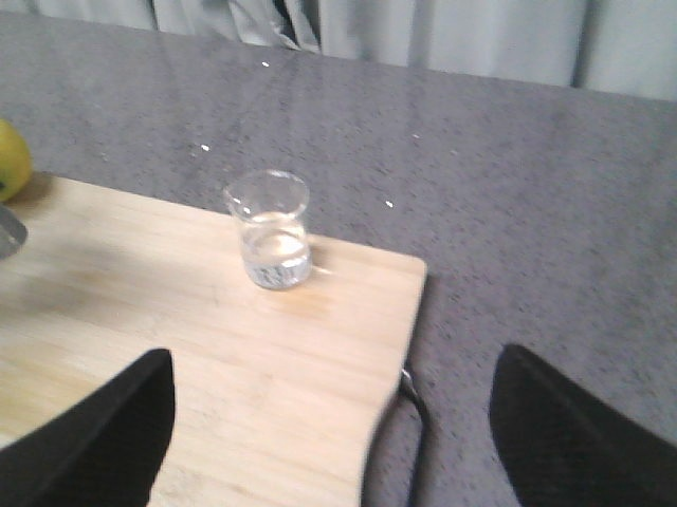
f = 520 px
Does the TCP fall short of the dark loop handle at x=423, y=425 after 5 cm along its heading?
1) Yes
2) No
1
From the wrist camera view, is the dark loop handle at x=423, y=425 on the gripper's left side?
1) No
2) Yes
1
